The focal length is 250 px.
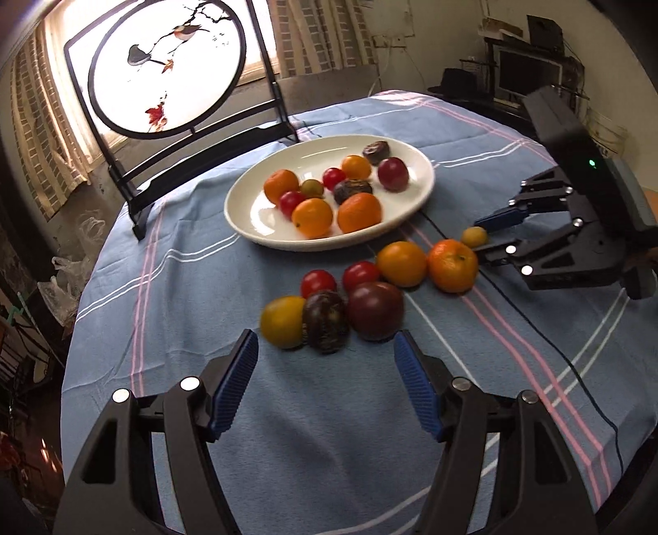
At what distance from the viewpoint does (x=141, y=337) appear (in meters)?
0.21

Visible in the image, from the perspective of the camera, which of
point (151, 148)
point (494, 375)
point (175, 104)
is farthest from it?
point (151, 148)

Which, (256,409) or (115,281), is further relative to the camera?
(115,281)

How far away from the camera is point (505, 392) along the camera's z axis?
4.85 inches

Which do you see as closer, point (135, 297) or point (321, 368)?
point (321, 368)

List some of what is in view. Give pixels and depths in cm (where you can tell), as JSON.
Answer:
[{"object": "dark wrinkled fruit", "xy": [327, 316], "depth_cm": 16.0}, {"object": "round bird screen", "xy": [165, 66]}, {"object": "yellow tomato", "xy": [283, 321], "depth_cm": 16.6}, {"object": "white plate", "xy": [241, 224]}, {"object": "dark plum", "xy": [375, 310], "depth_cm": 15.7}]

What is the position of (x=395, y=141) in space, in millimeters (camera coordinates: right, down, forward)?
(101, -185, 321)

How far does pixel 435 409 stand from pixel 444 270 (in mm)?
128

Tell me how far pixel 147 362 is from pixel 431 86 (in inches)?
64.32

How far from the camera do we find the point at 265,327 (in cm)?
16.9

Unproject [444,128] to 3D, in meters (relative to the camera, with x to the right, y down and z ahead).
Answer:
(0.244, -0.291, 0.415)

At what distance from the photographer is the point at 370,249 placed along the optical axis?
239 mm

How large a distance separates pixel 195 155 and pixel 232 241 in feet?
0.83

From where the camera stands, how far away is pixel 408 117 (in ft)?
1.58

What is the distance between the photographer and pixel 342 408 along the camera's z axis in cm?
14.6

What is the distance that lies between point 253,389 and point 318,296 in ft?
0.27

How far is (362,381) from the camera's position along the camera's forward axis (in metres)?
0.16

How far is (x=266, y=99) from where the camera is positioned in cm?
93.0
